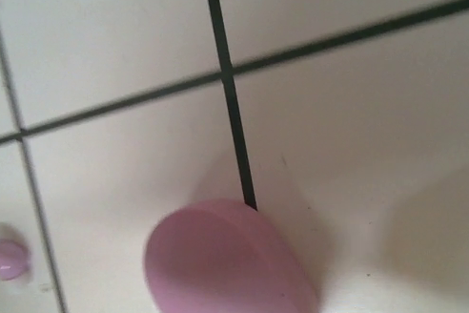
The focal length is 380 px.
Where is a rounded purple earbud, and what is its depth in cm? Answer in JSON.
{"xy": [6, 256], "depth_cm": 16.8}
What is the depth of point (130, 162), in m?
0.140
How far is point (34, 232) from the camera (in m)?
0.170
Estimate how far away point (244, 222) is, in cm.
10.8
